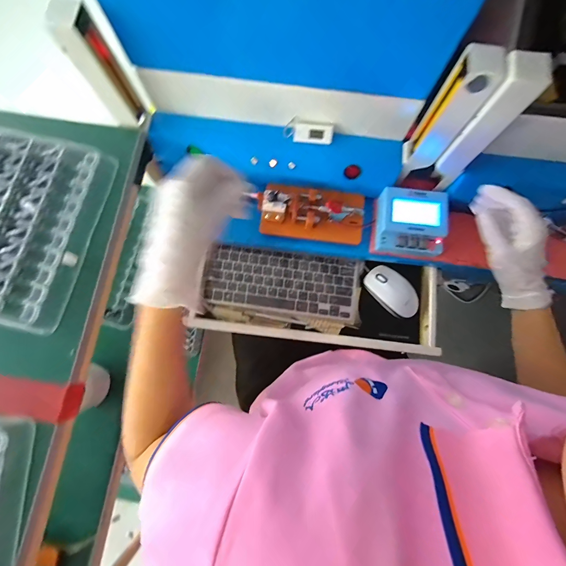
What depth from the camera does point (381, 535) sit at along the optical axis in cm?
12.6

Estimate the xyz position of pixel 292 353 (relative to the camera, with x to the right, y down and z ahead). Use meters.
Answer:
(0.016, 0.120, 0.502)

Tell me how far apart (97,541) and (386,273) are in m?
0.674

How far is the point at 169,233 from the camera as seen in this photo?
9.94 inches

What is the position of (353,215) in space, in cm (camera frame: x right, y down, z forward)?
(11.8, -11.2, 49.5)

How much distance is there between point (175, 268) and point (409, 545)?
0.748ft

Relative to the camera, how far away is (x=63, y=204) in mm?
398

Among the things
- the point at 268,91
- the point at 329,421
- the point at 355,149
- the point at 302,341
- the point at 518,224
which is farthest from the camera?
the point at 302,341

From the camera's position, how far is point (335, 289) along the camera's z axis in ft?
1.794

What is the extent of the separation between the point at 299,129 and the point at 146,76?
22.0 centimetres

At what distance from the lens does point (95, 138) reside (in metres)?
0.440

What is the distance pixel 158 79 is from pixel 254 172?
176 millimetres

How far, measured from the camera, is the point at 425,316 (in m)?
0.530

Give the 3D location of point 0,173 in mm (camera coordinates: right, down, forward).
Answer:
(-386, -150, 405)

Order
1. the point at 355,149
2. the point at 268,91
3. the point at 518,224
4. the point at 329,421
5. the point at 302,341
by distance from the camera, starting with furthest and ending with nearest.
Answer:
the point at 302,341, the point at 355,149, the point at 268,91, the point at 518,224, the point at 329,421

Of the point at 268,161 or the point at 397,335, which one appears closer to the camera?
the point at 268,161

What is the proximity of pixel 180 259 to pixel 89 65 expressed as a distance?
292 mm

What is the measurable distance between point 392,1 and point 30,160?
48.2 cm

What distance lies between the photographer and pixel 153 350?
12.52 inches

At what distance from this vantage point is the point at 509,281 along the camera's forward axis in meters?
0.374

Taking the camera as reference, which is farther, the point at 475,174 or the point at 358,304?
the point at 358,304

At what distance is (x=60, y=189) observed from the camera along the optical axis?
402 millimetres

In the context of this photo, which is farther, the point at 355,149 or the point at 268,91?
the point at 355,149
